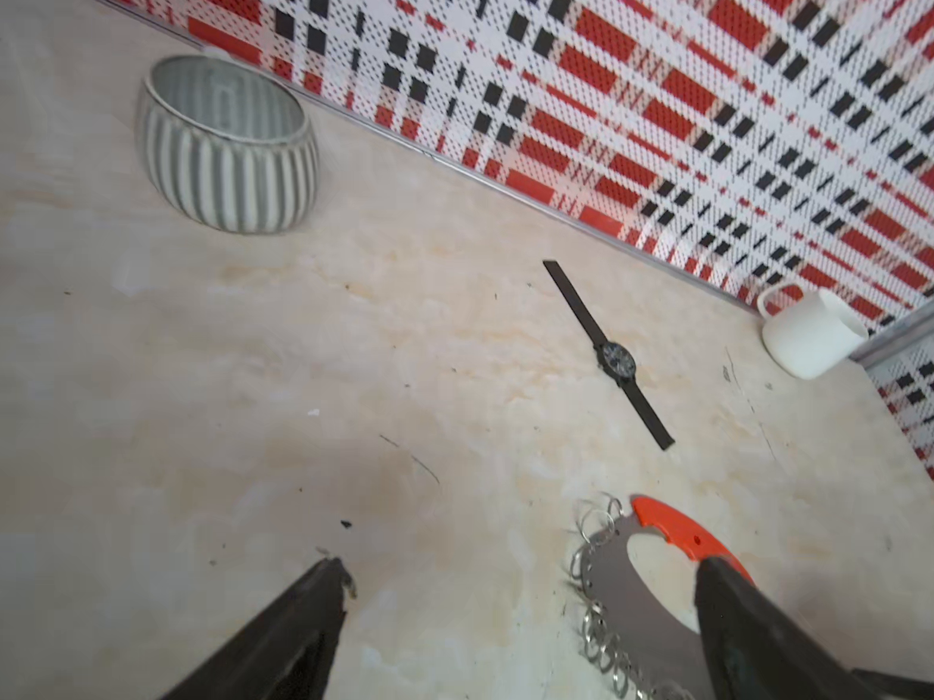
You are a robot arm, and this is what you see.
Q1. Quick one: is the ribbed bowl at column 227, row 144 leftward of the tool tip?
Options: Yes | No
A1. Yes

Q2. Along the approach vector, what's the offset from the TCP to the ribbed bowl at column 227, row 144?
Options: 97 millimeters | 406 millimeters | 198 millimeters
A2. 198 millimeters

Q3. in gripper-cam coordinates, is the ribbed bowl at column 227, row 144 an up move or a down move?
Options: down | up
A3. up

